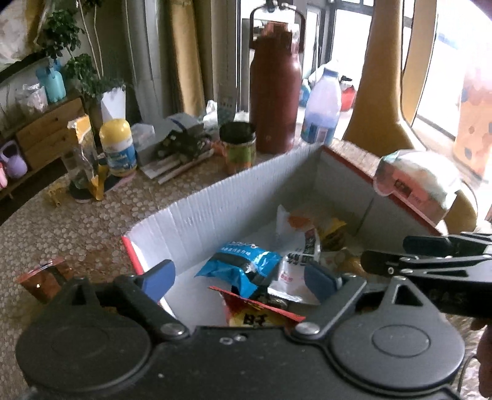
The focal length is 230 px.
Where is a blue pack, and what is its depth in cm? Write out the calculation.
Position in the image: (241, 264)
Edge pixels: (214, 254), (271, 280)
Apparent span = √((271 − 214)² + (280 − 254)²) = 63 px
Actual span ≈ 6.9 cm
Depth = focal length × actual span ÷ apparent span = 230 × 6.9 ÷ 63 = 25.2 cm
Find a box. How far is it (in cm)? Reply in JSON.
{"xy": [236, 209], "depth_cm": 26.8}
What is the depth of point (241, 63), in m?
1.28
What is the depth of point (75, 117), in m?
1.06
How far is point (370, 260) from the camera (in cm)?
15.7
